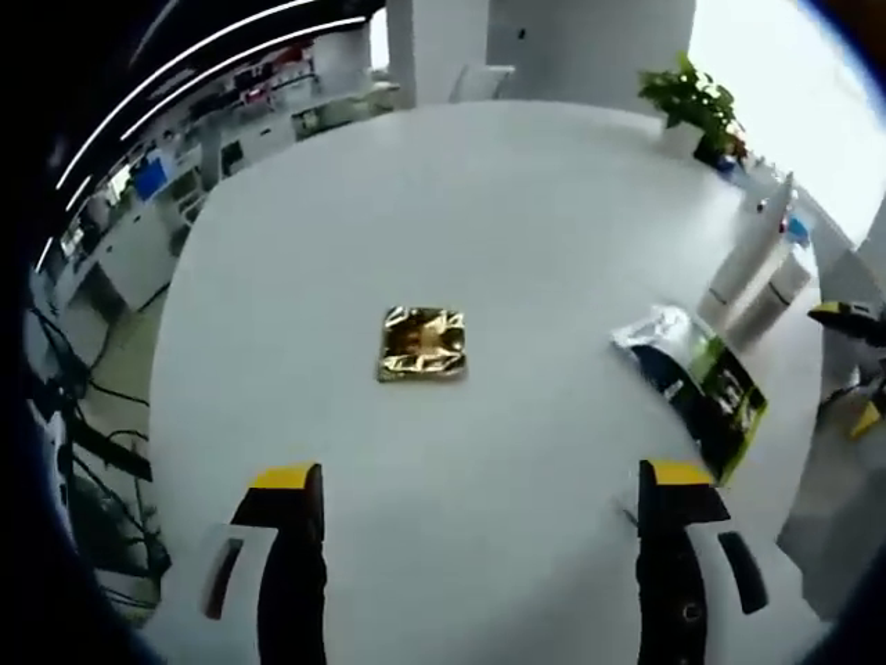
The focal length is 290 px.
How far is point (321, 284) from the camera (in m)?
0.25
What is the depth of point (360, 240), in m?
0.29
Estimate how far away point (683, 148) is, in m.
0.61
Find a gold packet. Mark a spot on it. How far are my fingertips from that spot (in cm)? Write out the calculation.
Where the fingertips would meet: pixel (465, 454), depth ≈ 12.4 cm
Gold packet: pixel (422, 338), depth ≈ 21.7 cm
Ahead = object depth − fingertip depth = 21.7 − 12.4 = 9.3 cm
Right of the fingertips ≈ -3.4 cm
Down from the fingertips ≈ -5.2 cm
Distance = √(ahead² + right² + down²) = √(9.3² + (-3.4)² + (-5.2)²) = 11.2 cm
